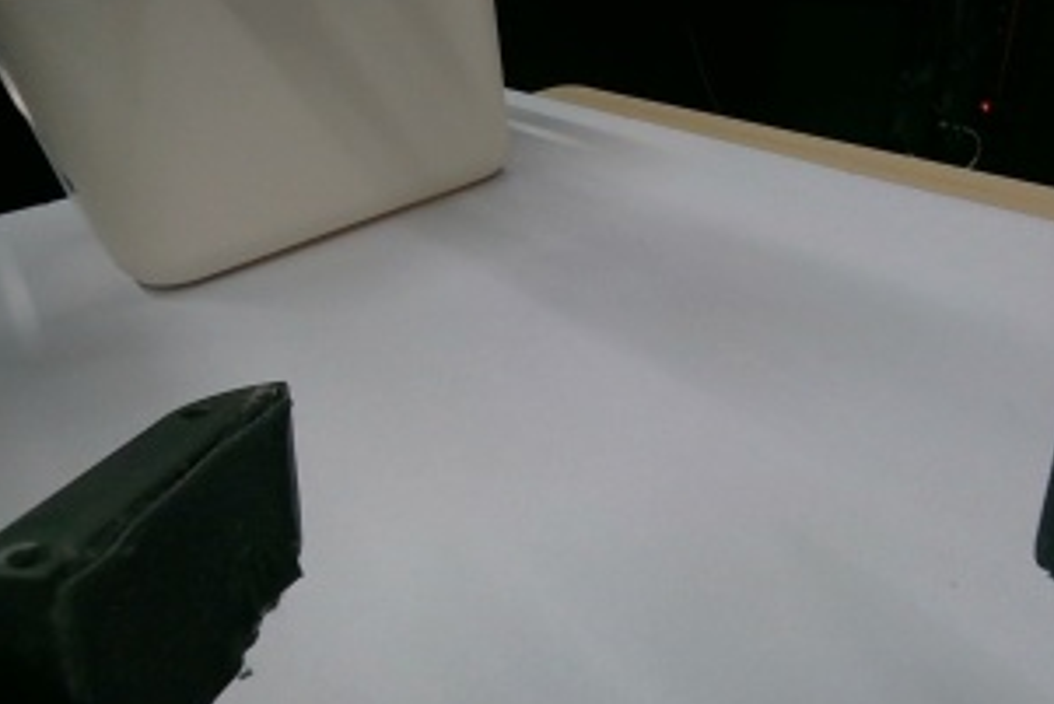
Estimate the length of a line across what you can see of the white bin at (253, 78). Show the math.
Physical span ≈ 23.5 cm
Opposite edges: (37, 132), (499, 74)
Apparent span = √((499 - 37)² + (132 - 74)²) = 466 px
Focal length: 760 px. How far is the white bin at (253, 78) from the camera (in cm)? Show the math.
Distance from the camera = focal length × physical span / apparent span = 760 × 23.5 / 466 = 38.3 cm
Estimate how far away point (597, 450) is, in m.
0.27
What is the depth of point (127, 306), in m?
0.39
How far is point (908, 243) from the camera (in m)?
0.37
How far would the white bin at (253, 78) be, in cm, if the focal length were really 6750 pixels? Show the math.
Distance from the camera = focal length × physical span / apparent span = 6750 × 23.5 / 466 = 340.4 cm
